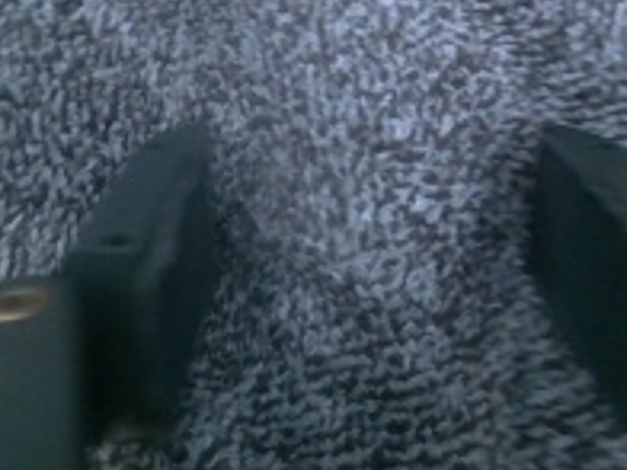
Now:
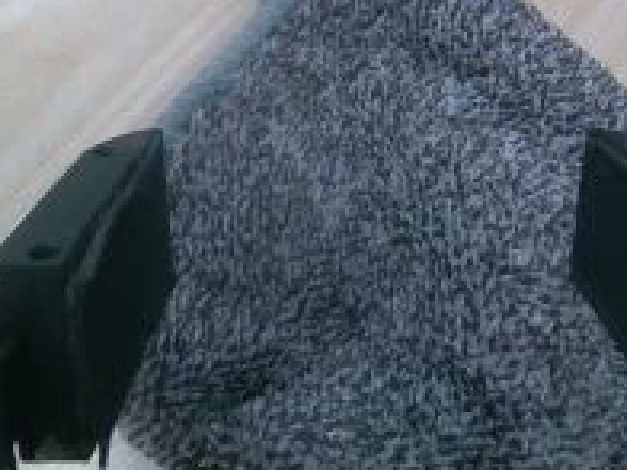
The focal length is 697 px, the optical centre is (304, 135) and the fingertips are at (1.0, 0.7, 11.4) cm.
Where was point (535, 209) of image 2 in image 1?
[419, 66]
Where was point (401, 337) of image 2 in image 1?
[262, 241]
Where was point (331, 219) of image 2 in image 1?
[172, 105]
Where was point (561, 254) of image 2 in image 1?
[452, 120]
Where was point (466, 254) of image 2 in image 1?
[332, 131]
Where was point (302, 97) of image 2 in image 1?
out of view
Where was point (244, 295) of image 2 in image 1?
[70, 211]
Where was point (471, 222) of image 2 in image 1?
[338, 90]
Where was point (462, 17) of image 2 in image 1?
out of view
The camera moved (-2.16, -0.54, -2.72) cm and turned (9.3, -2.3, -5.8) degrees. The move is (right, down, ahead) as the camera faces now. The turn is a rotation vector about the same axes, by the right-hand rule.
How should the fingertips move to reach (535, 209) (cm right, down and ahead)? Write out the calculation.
Match in image 1: (419, 66)
Lens distortion: small
With the camera's turn undone = (419, 66) rotated by (-9.3, 2.3, 5.8) degrees = (448, 193)
Disparity in x = 448 − 535 = -87 px
Pixels from centre = 448 − 304 = 144 px
Depth = (focal length × move right − pixels from centre × move ahead) / disparity = (697 × (-2.16) − 144 × (-2.72)) / (-87) = (-1505.52 − (-391.68)) / (-87) = -1113.84 / (-87) = 12.8 cm
Right of the camera = (x − centre x) × depth / focal length = (535 − 304) × 12.8 / 697 = 4.2 cm
Down from the camera = (y − centre y) × depth / focal length = (209 − 135) × 12.8 / 697 = 1.4 cm
From the fingertips = (right, down, depth) − fingertips = (4.2, 1.4, 12.8) − (1.0, 0.7, 11.4) = (3.2, 0.7, 1.4) cm
Between the fingers? maybe
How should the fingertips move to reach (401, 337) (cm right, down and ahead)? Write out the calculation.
Match in image 1: (262, 241)
Lens distortion: small
With the camera's turn undone = (262, 241) rotated by (-9.3, 2.3, 5.8) degrees = (272, 357)
Disparity in x = 272 − 401 = -129 px
Pixels from centre = 272 − 304 = -32 px
Depth = (focal length × move right − pixels from centre × move ahead) / disparity = (697 × (-2.16) − (-32) × (-2.72)) / (-129) = (-1505.52 − 87.04) / (-129) = -1592.56 / (-129) = 12.3 cm
Right of the camera = (x − centre x) × depth / focal length = (401 − 304) × 12.3 / 697 = 1.7 cm
Down from the camera = (y − centre y) × depth / focal length = (337 − 135) × 12.3 / 697 = 3.6 cm
From the fingertips = (right, down, depth) − fingertips = (1.7, 3.6, 12.3) − (1.0, 0.7, 11.4) = (0.7, 2.9, 0.9) cm
Between the fingers? no
